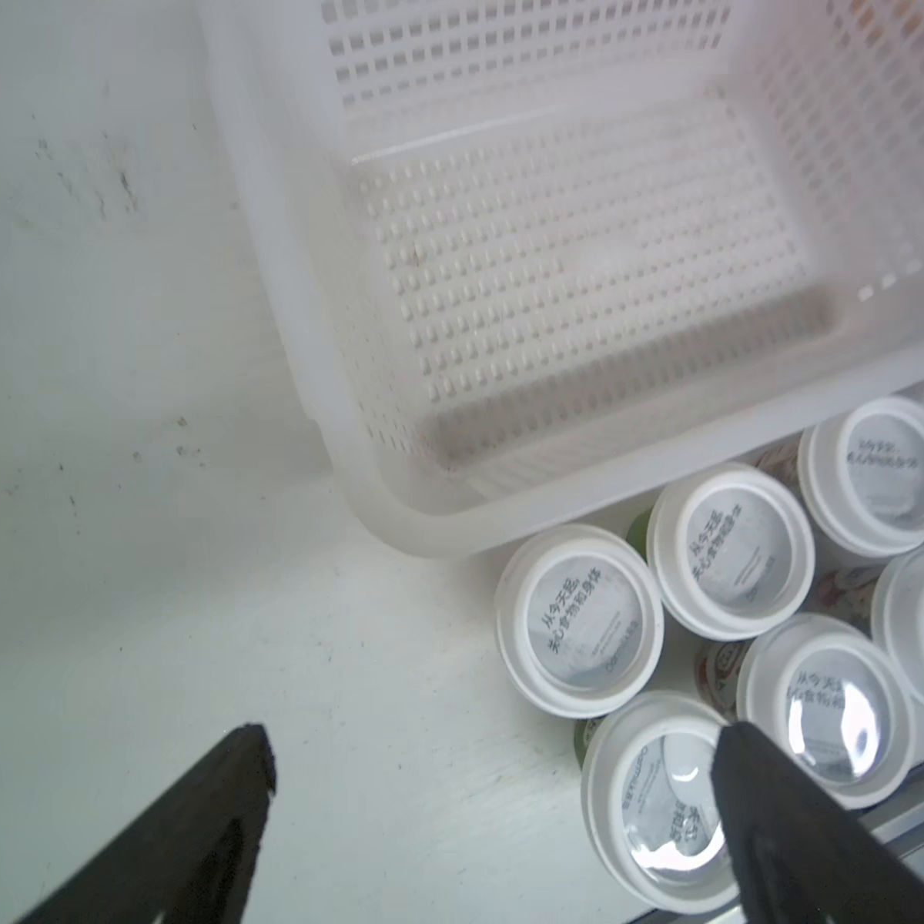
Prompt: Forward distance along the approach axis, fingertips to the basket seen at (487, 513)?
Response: 3.8in

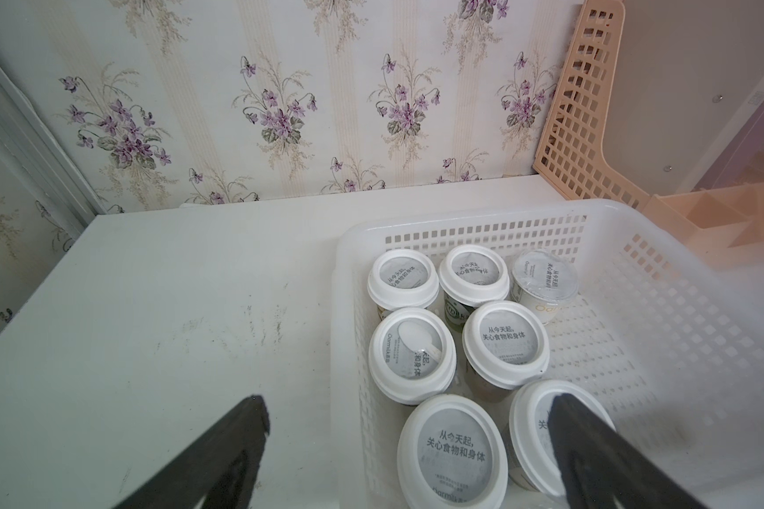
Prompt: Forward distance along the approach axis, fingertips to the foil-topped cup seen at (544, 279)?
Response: 8.1in

